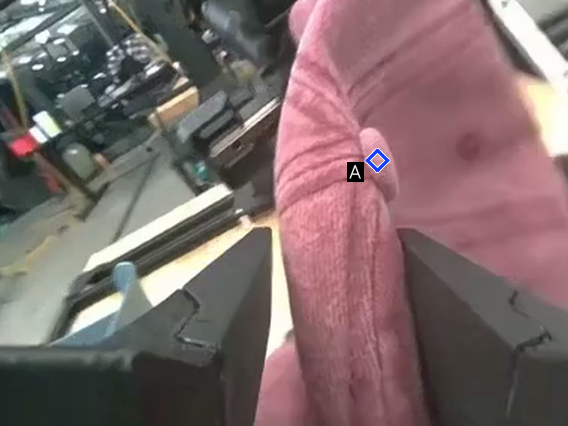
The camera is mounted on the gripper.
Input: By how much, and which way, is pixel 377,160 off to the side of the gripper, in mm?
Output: Right 7 millimeters
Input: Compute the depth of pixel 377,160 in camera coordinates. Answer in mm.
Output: ~96 millimeters
